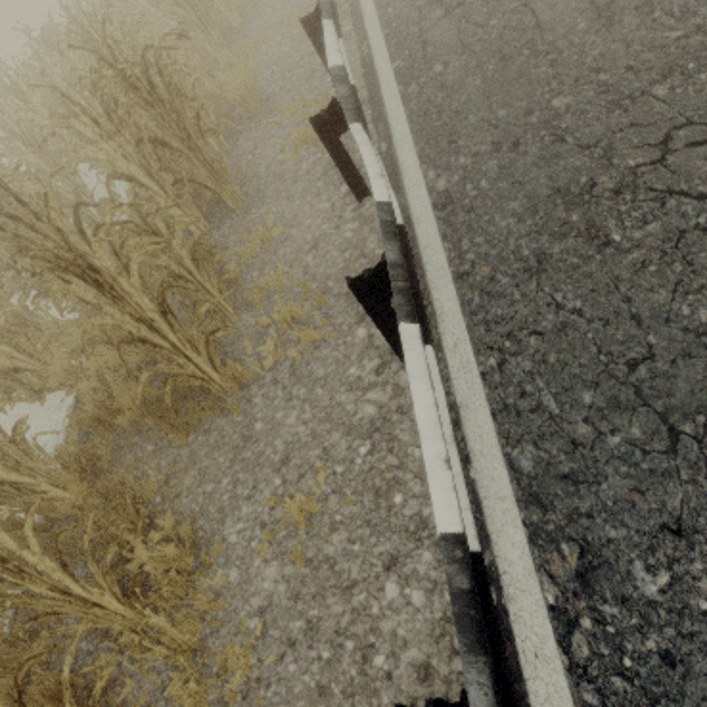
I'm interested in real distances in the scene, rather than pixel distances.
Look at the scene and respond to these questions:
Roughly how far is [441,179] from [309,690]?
348 centimetres

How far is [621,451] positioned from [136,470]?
3.36m

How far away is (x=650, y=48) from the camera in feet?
14.2

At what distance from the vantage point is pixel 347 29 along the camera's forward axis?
736 cm

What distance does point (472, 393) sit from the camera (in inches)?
139

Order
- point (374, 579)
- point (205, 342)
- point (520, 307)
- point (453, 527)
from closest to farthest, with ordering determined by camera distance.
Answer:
point (453, 527)
point (374, 579)
point (520, 307)
point (205, 342)

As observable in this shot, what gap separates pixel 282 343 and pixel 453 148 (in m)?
2.06

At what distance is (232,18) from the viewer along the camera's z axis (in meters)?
9.36

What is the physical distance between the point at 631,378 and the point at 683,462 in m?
0.47

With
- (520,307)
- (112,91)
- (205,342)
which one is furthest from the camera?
(112,91)

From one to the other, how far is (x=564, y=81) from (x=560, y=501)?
10.6ft

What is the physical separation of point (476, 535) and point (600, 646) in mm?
702

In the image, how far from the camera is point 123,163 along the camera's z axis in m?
5.34

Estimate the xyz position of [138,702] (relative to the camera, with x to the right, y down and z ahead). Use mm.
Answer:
(-1191, 1902, 3495)

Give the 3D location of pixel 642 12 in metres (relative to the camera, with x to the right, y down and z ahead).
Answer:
(2.19, -2.60, 4.59)

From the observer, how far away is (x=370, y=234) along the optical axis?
4.92m

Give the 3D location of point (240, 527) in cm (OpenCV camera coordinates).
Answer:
(-72, 108, 393)

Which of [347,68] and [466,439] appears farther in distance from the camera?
[347,68]

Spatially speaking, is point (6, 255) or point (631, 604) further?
point (6, 255)

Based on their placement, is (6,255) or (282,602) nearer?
(282,602)

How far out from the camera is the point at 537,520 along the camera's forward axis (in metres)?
2.99

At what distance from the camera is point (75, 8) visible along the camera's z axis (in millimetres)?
13551

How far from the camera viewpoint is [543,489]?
305cm
